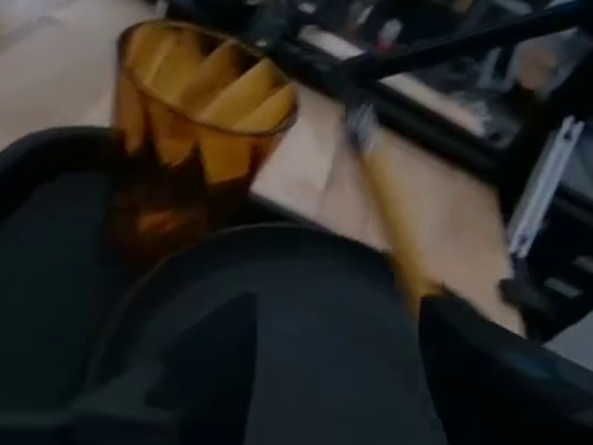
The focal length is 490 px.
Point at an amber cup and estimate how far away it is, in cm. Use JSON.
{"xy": [174, 85], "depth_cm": 25.9}
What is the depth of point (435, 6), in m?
2.26
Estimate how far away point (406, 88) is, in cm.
62.1
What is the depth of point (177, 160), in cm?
22.1
